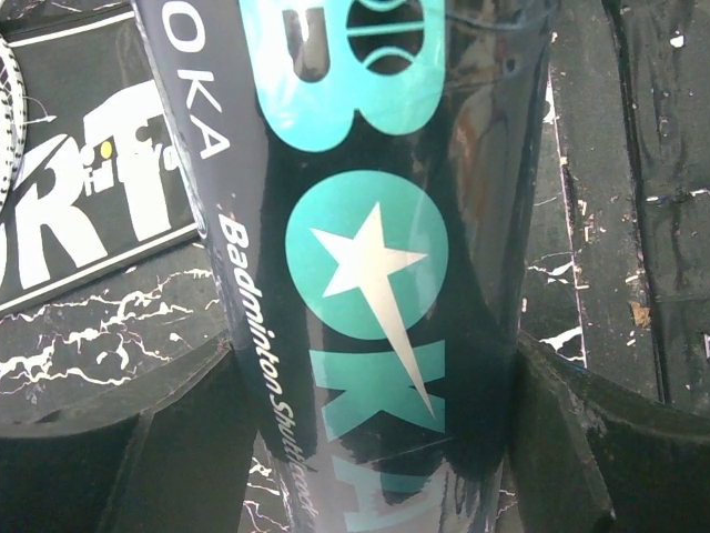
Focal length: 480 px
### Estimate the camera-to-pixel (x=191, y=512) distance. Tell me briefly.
The camera is 93 millimeters from pixel (x=191, y=512).

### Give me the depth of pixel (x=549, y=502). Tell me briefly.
95 millimeters from the camera.

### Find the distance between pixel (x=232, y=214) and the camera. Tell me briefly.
Pixel (x=232, y=214) sits about 78 millimeters away.

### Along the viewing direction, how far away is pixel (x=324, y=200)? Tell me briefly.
71 millimeters, roughly.

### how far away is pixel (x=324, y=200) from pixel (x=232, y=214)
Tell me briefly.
The distance is about 17 millimeters.

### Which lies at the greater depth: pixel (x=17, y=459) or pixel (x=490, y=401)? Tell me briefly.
Probably pixel (x=490, y=401).

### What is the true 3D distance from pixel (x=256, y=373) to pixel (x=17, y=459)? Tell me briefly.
About 50 millimeters, straight-line.

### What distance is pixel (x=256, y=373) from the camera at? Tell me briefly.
That's 98 millimeters.

